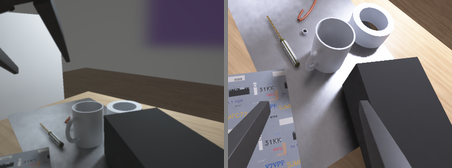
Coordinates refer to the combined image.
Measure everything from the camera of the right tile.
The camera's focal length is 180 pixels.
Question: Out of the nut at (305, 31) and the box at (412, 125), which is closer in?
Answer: The box.

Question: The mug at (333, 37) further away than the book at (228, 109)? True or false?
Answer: True.

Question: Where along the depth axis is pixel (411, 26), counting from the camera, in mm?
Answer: 539 millimeters.

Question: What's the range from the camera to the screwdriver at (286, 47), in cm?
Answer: 38.5 centimeters.

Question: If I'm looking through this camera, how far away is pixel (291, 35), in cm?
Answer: 41.6 centimeters.

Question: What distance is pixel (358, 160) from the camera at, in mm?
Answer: 339 millimeters.

